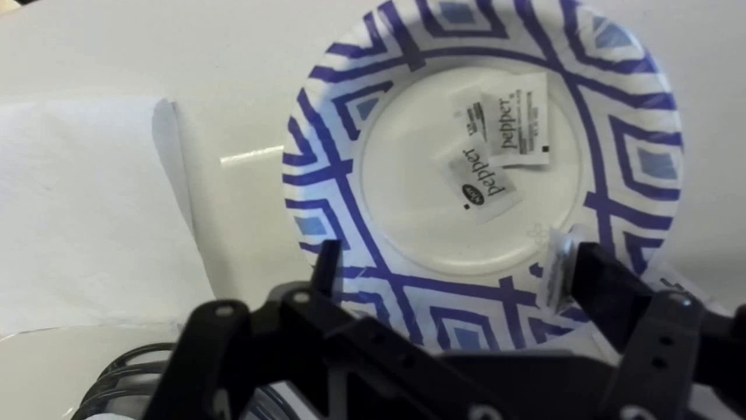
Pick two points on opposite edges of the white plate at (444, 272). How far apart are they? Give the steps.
True span ~ 14.7 cm
Opposite edges: (282, 175), (682, 175)
Span in the image = 682 - 282 = 400 px
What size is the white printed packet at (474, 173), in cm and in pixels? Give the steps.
True span ~ 3.8 cm
Opposite edges: (456, 145), (499, 214)
Span in the image = sqrt((499 - 456)**2 + (214 - 145)**2) = 81 px
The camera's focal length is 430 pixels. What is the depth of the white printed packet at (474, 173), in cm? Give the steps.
Depth = focal length * true span / span in the image = 430 * 3.8 / 81 = 20.2 cm
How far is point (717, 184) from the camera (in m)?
0.180
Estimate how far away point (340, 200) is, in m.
0.197
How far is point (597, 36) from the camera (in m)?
0.138
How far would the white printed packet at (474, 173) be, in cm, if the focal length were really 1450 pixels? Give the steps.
Depth = focal length * true span / span in the image = 1450 * 3.8 / 81 = 68.0 cm
